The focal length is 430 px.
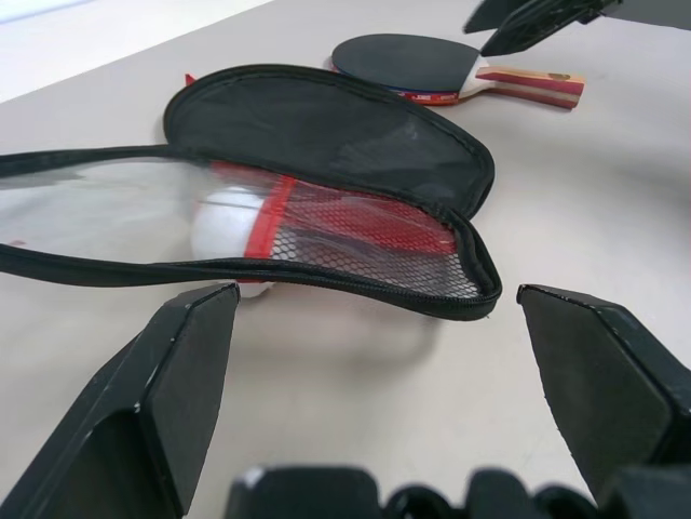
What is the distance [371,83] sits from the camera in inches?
16.03

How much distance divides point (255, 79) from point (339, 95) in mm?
83

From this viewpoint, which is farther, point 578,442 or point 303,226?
point 303,226

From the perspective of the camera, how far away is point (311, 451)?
0.178 metres

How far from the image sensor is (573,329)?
82mm

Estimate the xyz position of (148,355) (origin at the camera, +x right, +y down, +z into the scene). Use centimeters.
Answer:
(-3.1, 1.5, 6.6)

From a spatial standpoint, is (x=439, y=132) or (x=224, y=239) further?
(x=439, y=132)

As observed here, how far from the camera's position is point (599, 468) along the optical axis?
7.3 centimetres

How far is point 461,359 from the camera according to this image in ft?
0.701

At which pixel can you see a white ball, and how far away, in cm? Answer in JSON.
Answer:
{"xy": [229, 217], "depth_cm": 20.5}

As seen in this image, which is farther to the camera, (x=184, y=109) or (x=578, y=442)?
(x=184, y=109)

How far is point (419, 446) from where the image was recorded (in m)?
0.183

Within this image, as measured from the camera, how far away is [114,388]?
0.199ft

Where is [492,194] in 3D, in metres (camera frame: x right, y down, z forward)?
(0.106, -0.049, 0.312)

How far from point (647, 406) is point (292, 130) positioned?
332 millimetres

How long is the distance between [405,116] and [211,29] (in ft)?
1.036

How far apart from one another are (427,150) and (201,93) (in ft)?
0.676

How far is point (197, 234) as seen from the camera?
0.207 metres
